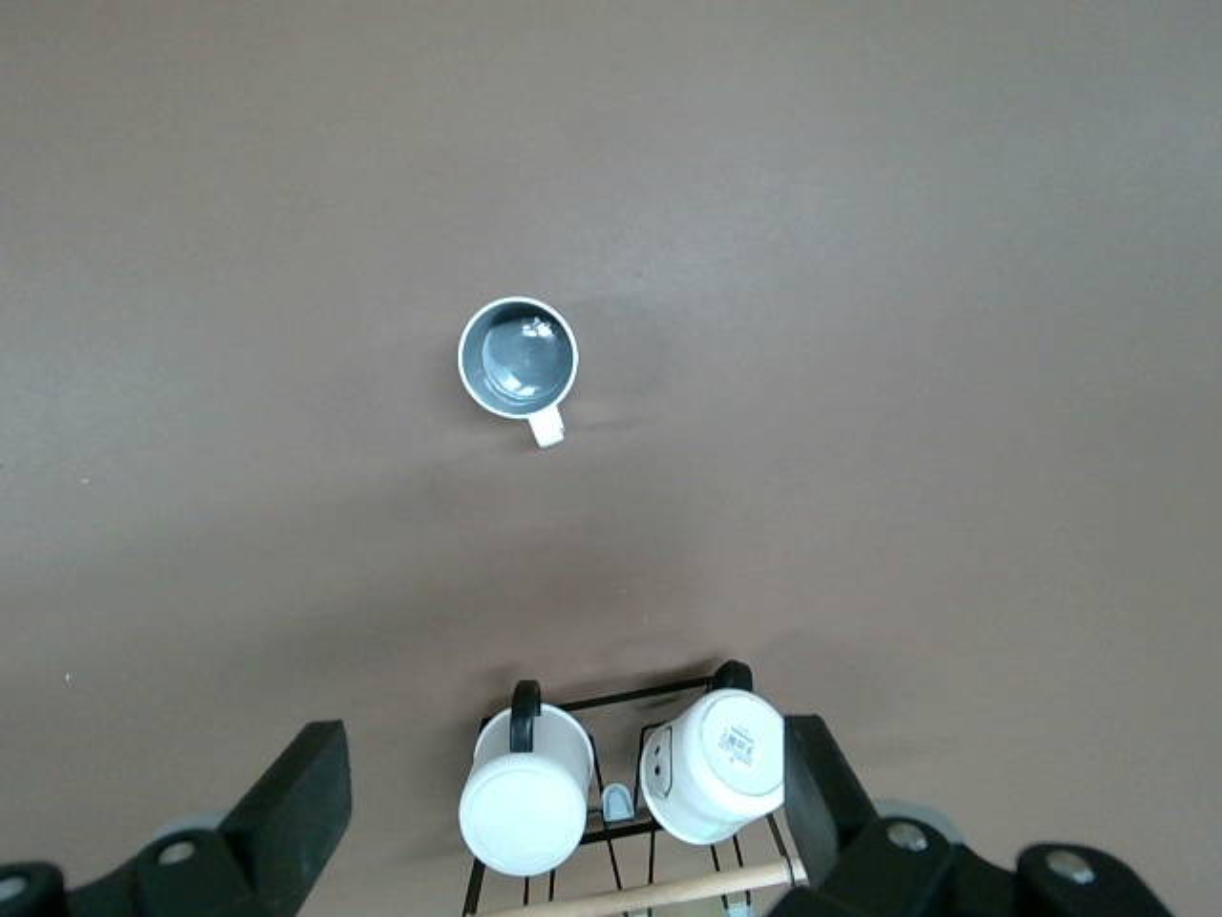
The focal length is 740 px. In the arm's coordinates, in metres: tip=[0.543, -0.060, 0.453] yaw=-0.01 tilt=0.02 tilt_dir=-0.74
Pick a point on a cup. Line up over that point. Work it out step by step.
Cup: at (715, 763)
Going straight down, the gripper lands at: (587, 462)
Gap right in the image ~ 0.082 m
Gap up in the image ~ -0.181 m
Image right, in the arm's axes = (cos(yaw), sin(yaw)) = (cos(-0.01), sin(-0.01)) = (1.000, -0.010)
Image up, in the arm's axes = (-sin(yaw), cos(yaw)) = (0.010, 1.000)
Move = gap right * image right + gap up * image up = 0.082 * (1.000, -0.010) + (-0.181) * (0.010, 1.000) = (0.080, -0.182) m
New position = tip + move = (0.543, -0.060) + (0.080, -0.182) = (0.623, -0.242) m
Distance to move = sqrt(0.080**2 + (-0.182)**2) = 0.199 m
Lined up to begin with (within 0.02 m)? 0.199 >= 0.02, so no
